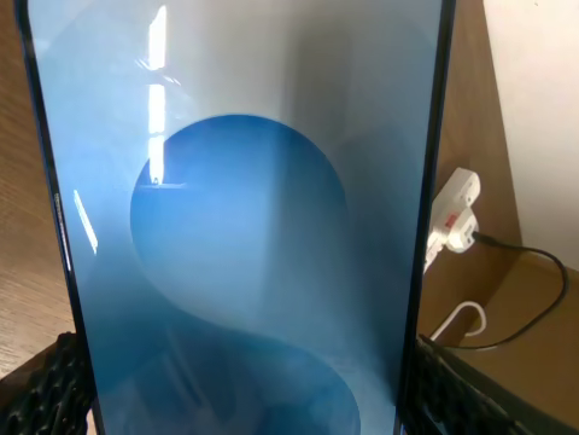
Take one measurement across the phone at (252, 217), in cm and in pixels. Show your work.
True size ≈ 7.6 cm
Opposite edges: (54, 217), (428, 217)
Size in the image = 428 − 54 = 374 px
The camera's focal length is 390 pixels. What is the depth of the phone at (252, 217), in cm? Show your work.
Distance = focal length × true size ÷ size in the image = 390 × 7.6 ÷ 374 = 7.9 cm
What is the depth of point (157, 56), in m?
0.07
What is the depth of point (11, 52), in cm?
20.8
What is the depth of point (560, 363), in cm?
73.9
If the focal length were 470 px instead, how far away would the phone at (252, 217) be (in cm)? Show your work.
Distance = focal length × true size ÷ size in the image = 470 × 7.6 ÷ 374 = 9.6 cm
